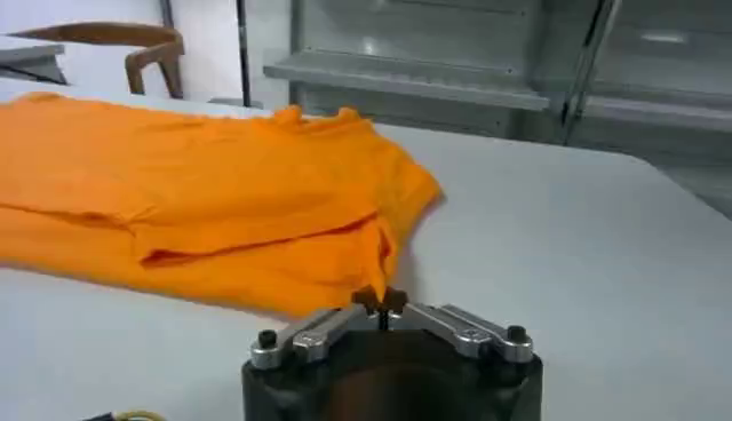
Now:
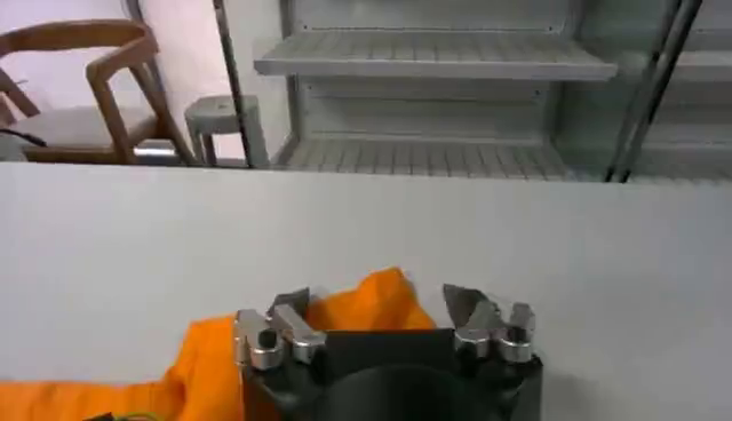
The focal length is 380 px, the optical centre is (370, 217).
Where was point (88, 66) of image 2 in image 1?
[128, 55]
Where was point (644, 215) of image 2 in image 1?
[479, 147]
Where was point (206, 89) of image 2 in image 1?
[220, 91]
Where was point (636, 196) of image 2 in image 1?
[482, 141]
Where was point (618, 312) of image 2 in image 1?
[433, 170]
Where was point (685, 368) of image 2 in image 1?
[450, 185]
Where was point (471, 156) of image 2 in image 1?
hidden
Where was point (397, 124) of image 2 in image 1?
hidden
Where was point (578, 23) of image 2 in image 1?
[532, 69]
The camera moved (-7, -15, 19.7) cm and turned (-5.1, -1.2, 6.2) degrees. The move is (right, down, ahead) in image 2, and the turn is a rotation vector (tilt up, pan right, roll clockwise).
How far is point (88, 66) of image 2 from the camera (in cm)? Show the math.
Same point in image 1: (128, 55)
Lens distortion: small
Corrected for the turn = (128, 55) rotated by (5.1, 1.2, -6.2) degrees = (111, 44)
Disparity in x = 111 - 88 = 23 px
Pixels from centre = 111 - 370 = -259 px
Depth = (focal length * move right - pixels from centre * move ahead) / disparity = (380 * (-7) - (-259) * 19.7) / 23 = (-2660 - (-5102.3)) / 23 = 2442.3 / 23 = 106.2 cm
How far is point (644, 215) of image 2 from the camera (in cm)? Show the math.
Same point in image 1: (479, 147)
Lens distortion: small
Corrected for the turn = (479, 147) rotated by (5.1, 1.2, -6.2) degrees = (480, 99)
Disparity in x = 480 - 644 = -164 px
Pixels from centre = 480 - 370 = 110 px
Depth = (focal length * move right - pixels from centre * move ahead) / disparity = (380 * (-7) - 110 * 19.7) / (-164) = (-2660 - 2167) / (-164) = -4827 / (-164) = 29.4 cm
